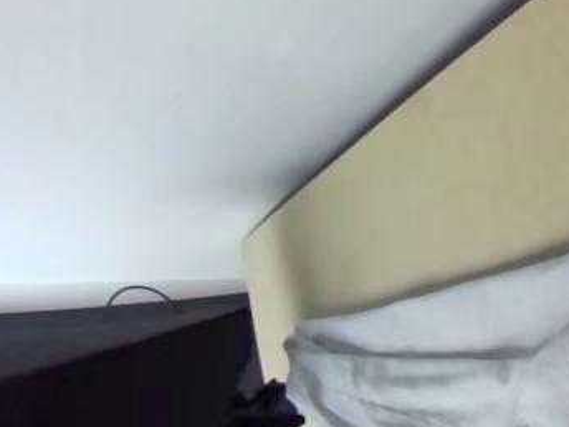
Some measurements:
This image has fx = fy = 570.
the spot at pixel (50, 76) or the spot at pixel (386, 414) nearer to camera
the spot at pixel (50, 76)

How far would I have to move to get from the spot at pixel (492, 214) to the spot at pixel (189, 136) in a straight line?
around 28.4 centimetres

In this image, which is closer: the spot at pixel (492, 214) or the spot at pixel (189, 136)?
the spot at pixel (492, 214)

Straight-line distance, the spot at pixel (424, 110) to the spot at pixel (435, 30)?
around 6.3 centimetres

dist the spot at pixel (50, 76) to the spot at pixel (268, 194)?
around 40.4 centimetres

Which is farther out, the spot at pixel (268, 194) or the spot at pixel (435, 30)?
the spot at pixel (268, 194)

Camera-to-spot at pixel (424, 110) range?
around 40.5 centimetres

